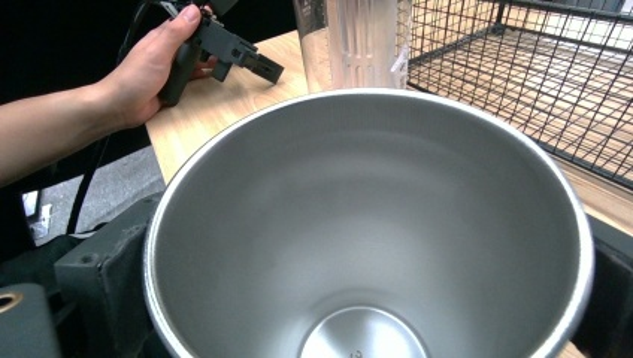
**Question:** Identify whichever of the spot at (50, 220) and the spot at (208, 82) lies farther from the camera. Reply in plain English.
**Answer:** Ranking the spot at (50, 220) and the spot at (208, 82) by depth, the farther comes out as the spot at (50, 220).

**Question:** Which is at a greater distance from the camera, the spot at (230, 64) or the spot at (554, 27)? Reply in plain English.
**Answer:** Of the spot at (230, 64) and the spot at (554, 27), the camera is farther from the spot at (554, 27).

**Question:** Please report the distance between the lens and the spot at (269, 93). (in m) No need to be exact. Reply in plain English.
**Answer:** Seen from the camera, the spot at (269, 93) lies at a depth of 0.39 m.

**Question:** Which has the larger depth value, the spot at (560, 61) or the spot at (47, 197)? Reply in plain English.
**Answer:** In terms of distance to the camera, between the spot at (560, 61) and the spot at (47, 197) the larger belongs to the spot at (47, 197).

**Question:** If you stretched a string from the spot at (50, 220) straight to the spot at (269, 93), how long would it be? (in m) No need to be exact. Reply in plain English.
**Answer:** The direct distance between the spot at (50, 220) and the spot at (269, 93) works out to 1.27 m.

